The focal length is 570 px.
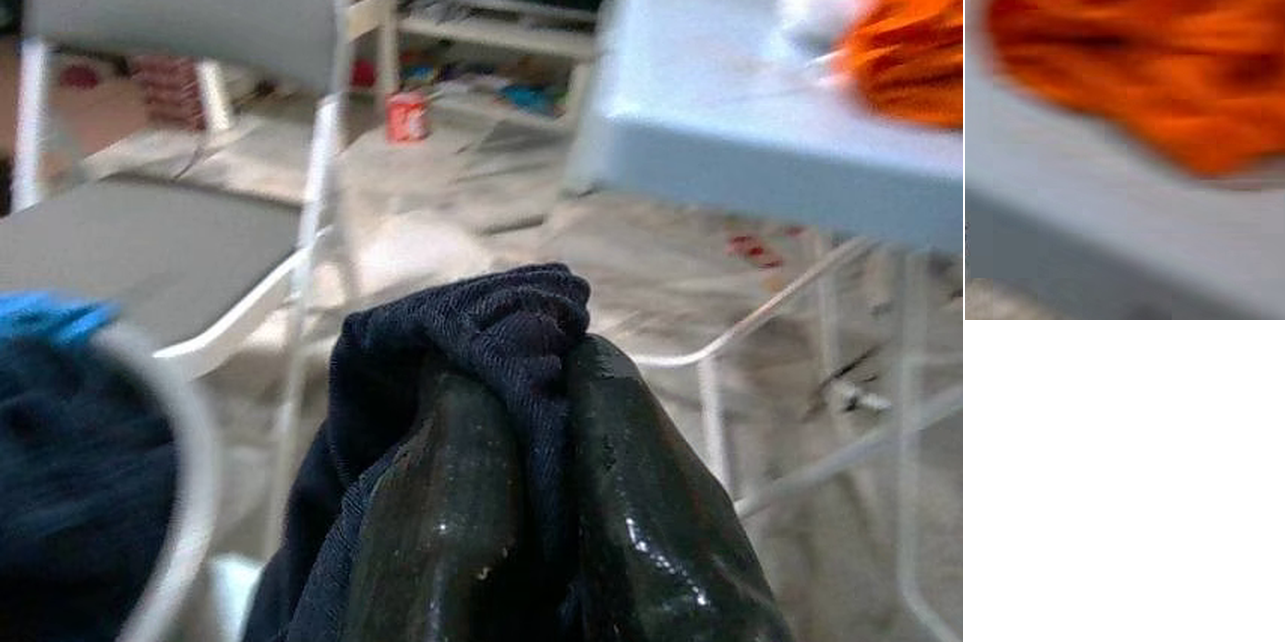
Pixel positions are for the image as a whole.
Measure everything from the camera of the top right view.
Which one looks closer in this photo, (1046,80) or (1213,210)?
(1213,210)

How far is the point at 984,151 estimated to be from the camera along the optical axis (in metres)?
0.185

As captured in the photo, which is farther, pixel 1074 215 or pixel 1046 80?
pixel 1046 80

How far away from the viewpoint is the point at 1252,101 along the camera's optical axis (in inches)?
7.77

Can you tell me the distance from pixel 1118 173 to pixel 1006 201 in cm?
3.9

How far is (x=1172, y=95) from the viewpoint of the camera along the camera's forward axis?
0.204m

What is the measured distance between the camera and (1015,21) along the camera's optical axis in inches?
8.84

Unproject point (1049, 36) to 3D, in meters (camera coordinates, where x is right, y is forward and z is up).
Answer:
(-0.030, 0.225, 0.048)

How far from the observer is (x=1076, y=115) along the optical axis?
213mm

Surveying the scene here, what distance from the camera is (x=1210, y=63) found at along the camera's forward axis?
0.205m

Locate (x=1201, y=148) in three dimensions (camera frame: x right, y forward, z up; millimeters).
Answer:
(26, 196, 3)

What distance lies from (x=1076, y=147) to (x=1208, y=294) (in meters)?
0.071

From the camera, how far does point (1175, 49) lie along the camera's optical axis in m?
0.211

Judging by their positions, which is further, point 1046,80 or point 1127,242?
point 1046,80

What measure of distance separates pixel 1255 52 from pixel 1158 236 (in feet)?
0.254

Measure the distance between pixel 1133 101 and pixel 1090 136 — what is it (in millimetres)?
21

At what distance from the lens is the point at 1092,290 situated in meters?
0.169

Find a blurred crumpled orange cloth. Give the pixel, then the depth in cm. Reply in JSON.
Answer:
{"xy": [1250, 29], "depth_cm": 20.4}
